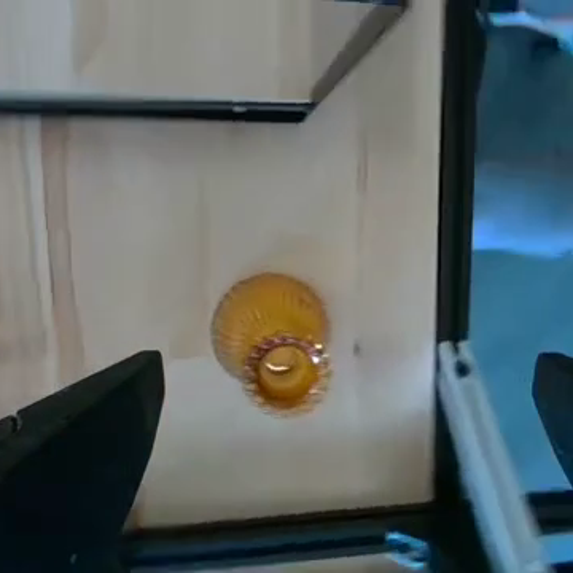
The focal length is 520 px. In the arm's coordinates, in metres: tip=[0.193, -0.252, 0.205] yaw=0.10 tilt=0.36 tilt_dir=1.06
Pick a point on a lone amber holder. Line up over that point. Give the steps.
Lone amber holder: at (271, 344)
Spot straight below the gripper: (250, 306)
Gap right in the image ≈ 0.007 m
Gap up in the image ≈ -0.018 m
Image right, in the arm's axes = (cos(yaw), sin(yaw)) = (cos(0.10), sin(0.10)) = (0.995, 0.100)
Image up, in the arm's axes = (-sin(yaw), cos(yaw)) = (-0.100, 0.995)
Move = gap right * image right + gap up * image up = 0.007 * (0.995, 0.100) + (-0.018) * (-0.100, 0.995) = (0.009, -0.017) m
New position = tip + move = (0.193, -0.252) + (0.009, -0.017) = (0.202, -0.269) m
Length of the move = sqrt(0.009^2 + (-0.017)^2) = 0.019 m
Lined up before the move (within 0.02 m)? 0.019 < 0.02, so yes
